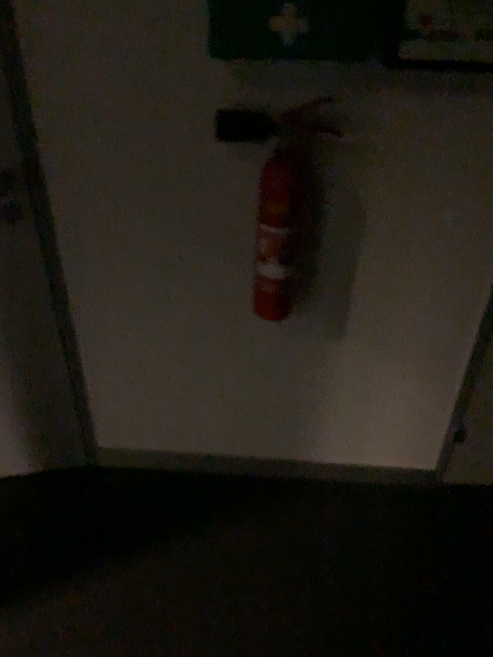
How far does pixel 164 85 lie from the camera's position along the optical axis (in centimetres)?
121

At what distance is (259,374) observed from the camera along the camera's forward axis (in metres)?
1.67

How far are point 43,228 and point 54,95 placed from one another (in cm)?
33

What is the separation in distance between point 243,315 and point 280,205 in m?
0.40

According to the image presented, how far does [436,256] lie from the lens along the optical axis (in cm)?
142

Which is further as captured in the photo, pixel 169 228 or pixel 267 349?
pixel 267 349

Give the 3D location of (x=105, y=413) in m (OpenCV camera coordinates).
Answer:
(-0.45, 0.29, 1.79)

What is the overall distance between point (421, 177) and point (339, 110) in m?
0.25

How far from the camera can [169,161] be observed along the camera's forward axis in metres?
1.31

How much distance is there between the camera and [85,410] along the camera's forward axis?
1.78 m

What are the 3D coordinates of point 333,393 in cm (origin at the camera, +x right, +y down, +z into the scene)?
(27, 22, 170)

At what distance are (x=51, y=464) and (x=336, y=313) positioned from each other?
42.6 inches

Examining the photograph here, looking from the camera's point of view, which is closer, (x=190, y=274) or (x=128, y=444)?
(x=190, y=274)

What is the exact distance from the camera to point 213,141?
50.2 inches

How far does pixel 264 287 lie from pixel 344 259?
22 cm

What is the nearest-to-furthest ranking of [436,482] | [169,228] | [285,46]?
1. [285,46]
2. [169,228]
3. [436,482]

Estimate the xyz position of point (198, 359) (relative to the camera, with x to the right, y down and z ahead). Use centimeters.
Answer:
(-14, 11, 165)

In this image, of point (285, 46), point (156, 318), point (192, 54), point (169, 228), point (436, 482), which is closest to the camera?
point (285, 46)

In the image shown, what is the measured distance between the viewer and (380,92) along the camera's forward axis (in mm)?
1201

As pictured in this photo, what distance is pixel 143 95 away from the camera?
4.01 ft

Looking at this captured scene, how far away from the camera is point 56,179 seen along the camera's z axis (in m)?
1.34

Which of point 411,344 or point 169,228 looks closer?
point 169,228

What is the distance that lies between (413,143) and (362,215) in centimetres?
20
